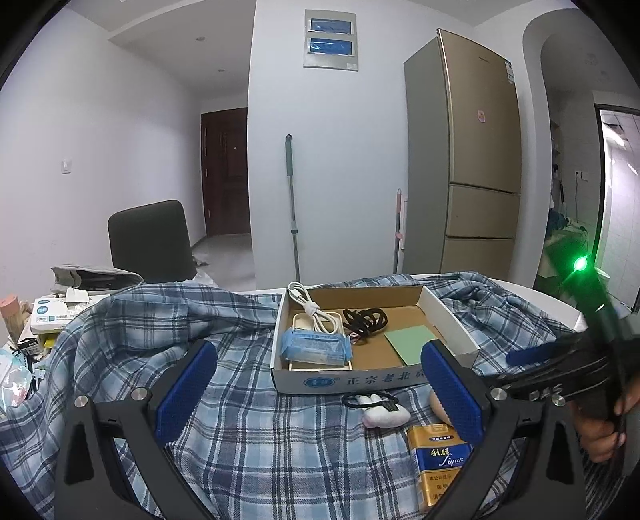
The distance from the camera to the gold refrigerator seen at (475, 168) is 90 centimeters.
The distance from the camera to pixel (326, 239) is 146 centimeters.
The distance from the camera to the dark chair seen at (149, 239) is 81 centimeters.
